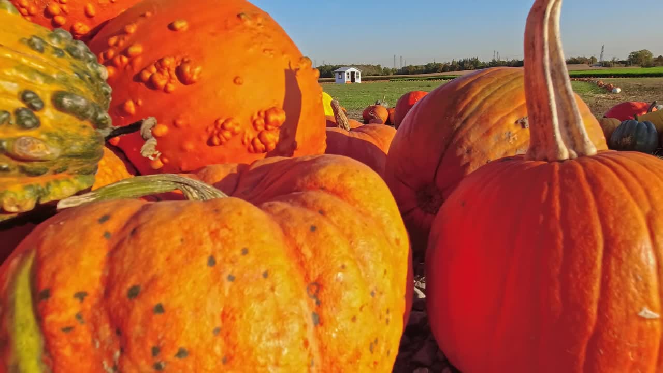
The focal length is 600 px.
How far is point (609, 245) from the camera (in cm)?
109.1
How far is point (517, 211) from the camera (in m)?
1.134
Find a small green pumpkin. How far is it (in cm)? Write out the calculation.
Pixel: (634, 137)
Edges: (610, 137), (658, 136)
Span in the image = √((658 − 610)² + (137 − 136)²) = 48 px
True span ≈ 23.0 cm
Depth = focal length × true span / span in the image = 600 × 23.0 / 48 = 287.5 cm
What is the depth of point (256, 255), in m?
1.035
